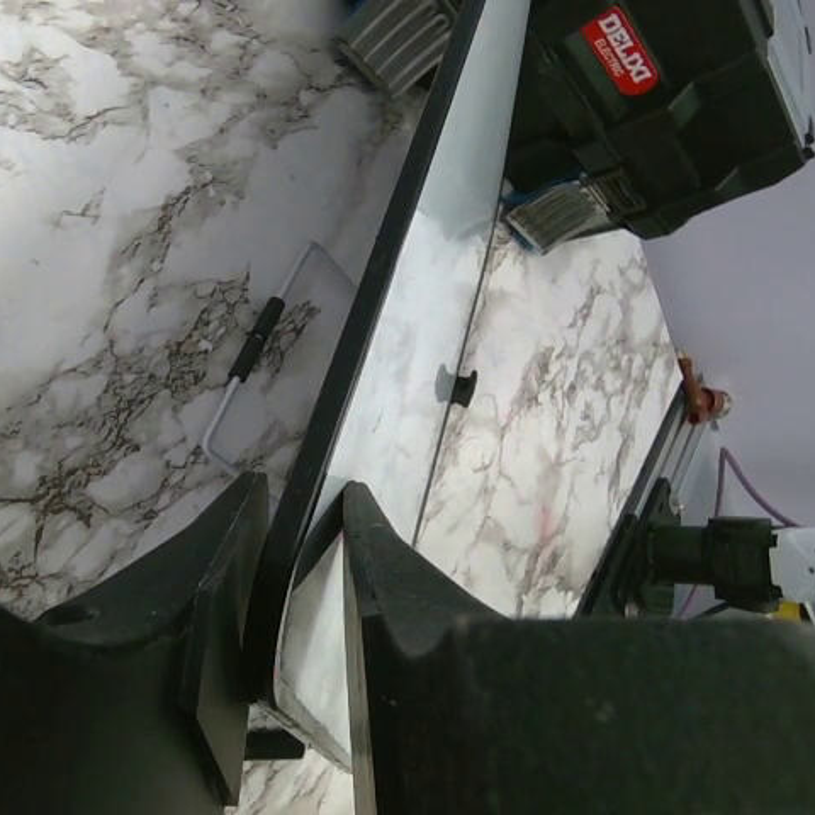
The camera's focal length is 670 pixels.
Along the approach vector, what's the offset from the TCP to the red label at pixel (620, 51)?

About 0.381 m

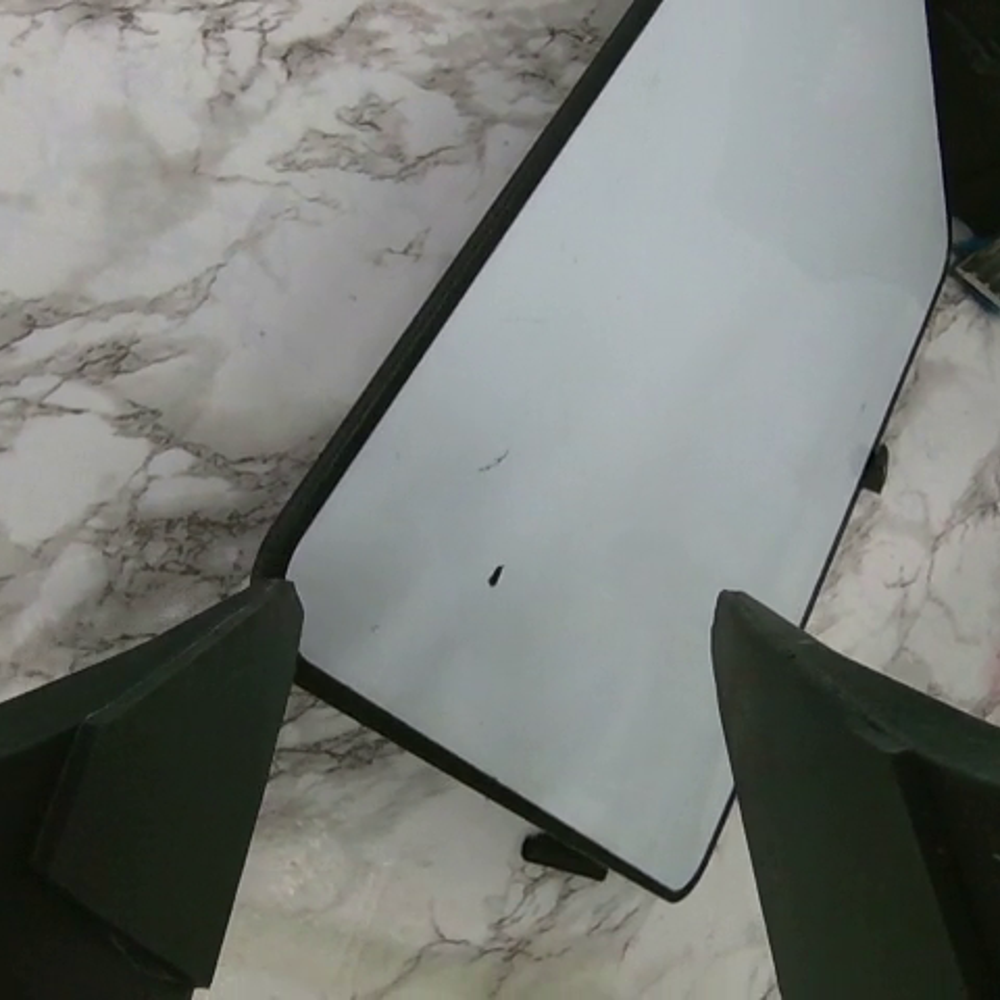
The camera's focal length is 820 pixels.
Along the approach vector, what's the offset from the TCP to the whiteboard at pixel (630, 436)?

About 0.103 m

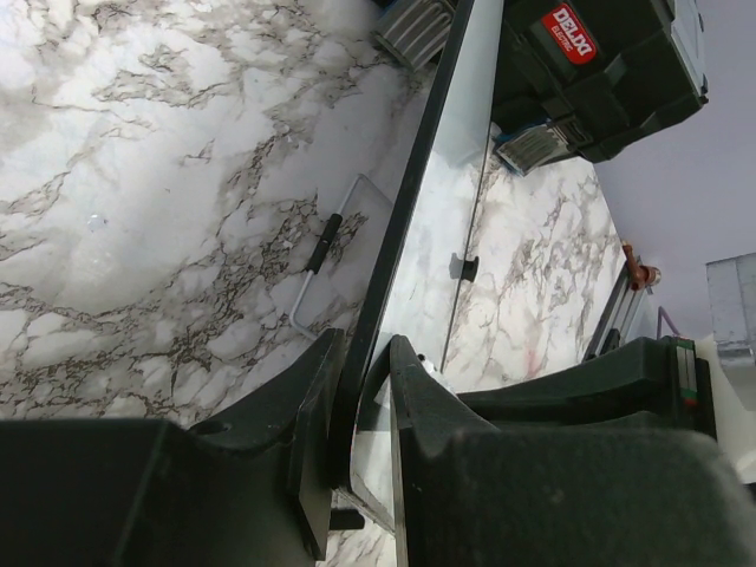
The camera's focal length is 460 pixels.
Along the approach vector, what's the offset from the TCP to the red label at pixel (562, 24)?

About 0.385 m

